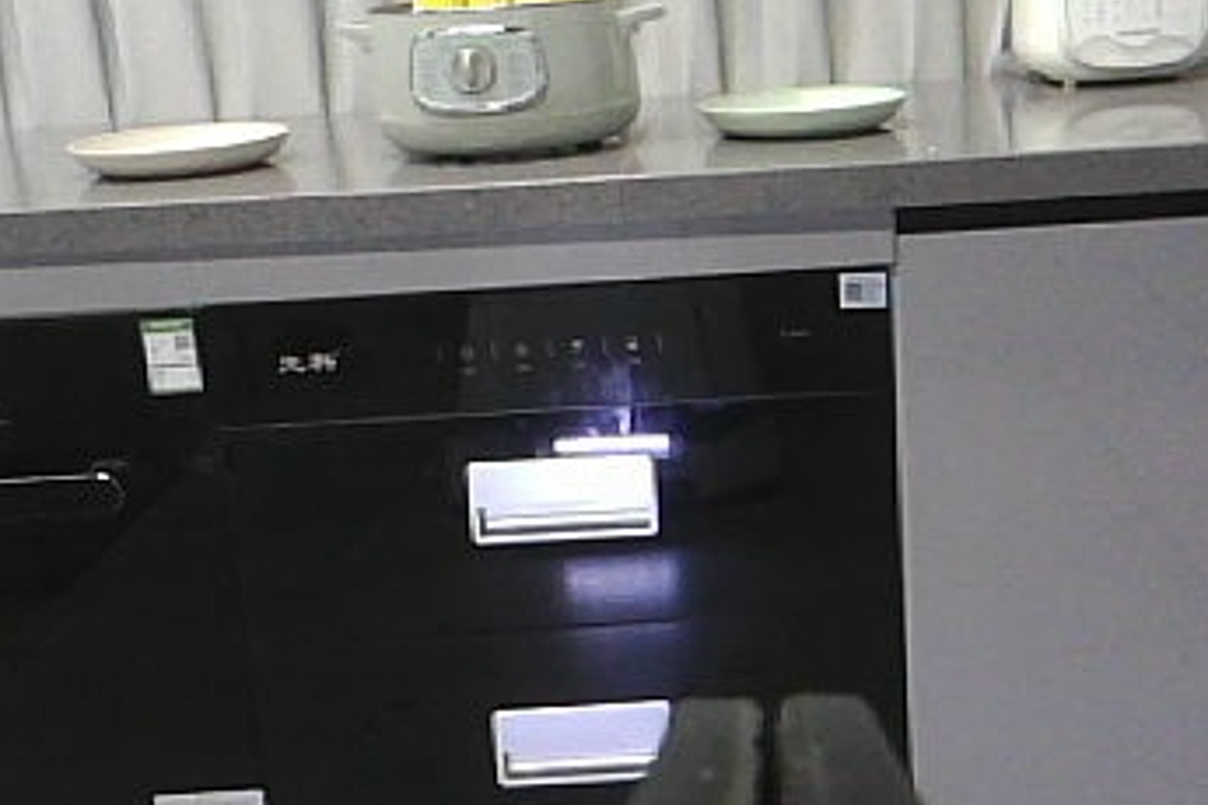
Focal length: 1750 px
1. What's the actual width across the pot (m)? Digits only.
0.12
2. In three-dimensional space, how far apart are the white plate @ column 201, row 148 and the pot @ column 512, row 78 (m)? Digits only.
0.29
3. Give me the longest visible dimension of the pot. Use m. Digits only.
0.25
